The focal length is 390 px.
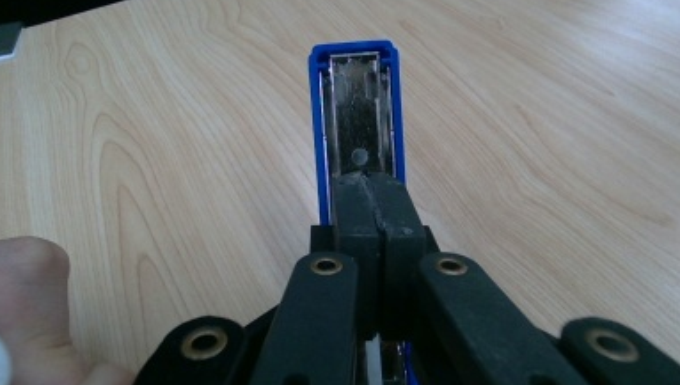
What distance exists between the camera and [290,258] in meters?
0.18

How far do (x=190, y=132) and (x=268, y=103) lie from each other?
0.167 feet

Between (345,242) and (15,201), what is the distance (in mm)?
217

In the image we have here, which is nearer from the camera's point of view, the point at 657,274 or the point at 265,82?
the point at 657,274

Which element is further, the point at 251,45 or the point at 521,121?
the point at 251,45

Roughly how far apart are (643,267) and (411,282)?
0.509 feet

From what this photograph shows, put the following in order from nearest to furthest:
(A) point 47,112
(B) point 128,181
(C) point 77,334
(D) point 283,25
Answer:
(C) point 77,334
(B) point 128,181
(A) point 47,112
(D) point 283,25

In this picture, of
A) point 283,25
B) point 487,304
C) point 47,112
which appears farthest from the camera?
point 283,25

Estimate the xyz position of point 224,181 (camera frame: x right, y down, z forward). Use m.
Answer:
(-0.062, -0.006, 0.207)

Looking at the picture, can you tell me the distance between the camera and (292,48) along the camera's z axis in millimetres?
279

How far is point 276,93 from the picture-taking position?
0.819 feet

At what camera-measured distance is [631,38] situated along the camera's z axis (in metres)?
0.28

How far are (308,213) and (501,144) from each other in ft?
0.38

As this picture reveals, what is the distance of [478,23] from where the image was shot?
292 mm

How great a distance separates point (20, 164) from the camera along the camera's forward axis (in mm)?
220

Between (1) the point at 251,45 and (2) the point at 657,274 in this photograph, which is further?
(1) the point at 251,45

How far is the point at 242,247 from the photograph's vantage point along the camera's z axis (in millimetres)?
184

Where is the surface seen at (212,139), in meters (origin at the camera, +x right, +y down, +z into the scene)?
(-0.076, -0.032, 0.227)

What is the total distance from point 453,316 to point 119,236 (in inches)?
7.12

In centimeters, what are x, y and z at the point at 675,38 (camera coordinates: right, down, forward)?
(23.9, -11.0, 27.5)

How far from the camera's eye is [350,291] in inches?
2.54

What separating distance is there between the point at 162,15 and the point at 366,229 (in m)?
0.32

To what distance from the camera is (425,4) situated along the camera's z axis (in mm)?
310
